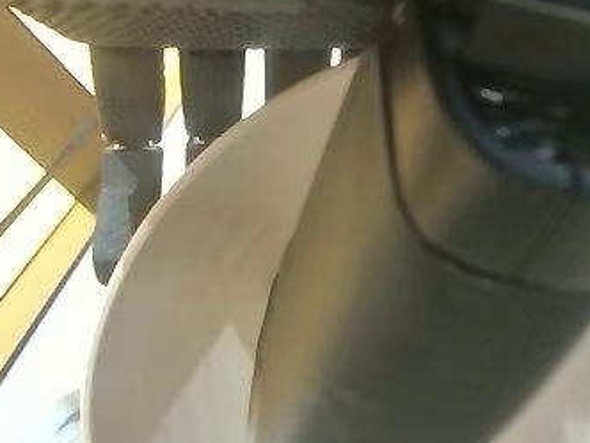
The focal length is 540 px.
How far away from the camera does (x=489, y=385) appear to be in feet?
0.21

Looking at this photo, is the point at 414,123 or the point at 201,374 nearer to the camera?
the point at 414,123

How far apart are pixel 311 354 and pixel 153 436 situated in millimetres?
63

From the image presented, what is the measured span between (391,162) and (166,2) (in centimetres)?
4.0

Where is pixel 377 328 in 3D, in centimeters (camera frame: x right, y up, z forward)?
(0.9, -1.2, 6.2)

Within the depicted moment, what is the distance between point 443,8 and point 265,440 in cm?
7.2

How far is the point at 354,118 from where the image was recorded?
65 mm

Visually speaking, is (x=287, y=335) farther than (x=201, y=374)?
No

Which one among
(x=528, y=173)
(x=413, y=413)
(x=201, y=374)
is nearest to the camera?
(x=528, y=173)

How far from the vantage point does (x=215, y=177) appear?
96 mm

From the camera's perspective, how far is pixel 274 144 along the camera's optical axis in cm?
9.4

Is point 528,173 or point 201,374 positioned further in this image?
point 201,374

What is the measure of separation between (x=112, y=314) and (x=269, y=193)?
0.123 ft

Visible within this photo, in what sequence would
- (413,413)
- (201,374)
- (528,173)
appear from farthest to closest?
(201,374), (413,413), (528,173)

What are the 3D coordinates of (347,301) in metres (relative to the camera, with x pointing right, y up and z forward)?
(0.006, -0.009, 0.064)

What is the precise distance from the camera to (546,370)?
65 millimetres

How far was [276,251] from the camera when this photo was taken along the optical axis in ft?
0.38

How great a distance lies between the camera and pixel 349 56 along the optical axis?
0.274ft

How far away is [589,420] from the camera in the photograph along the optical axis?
0.476 ft

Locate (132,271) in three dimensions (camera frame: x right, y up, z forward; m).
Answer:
(-0.031, -0.009, 0.100)

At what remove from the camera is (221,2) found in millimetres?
68

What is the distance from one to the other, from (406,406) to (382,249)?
0.03 m
